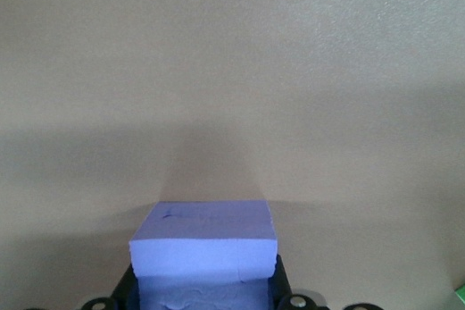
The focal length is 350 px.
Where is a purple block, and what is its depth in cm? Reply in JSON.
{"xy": [222, 241], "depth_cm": 13.0}
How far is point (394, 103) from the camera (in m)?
0.175
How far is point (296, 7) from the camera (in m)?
0.167
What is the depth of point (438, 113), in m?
0.176
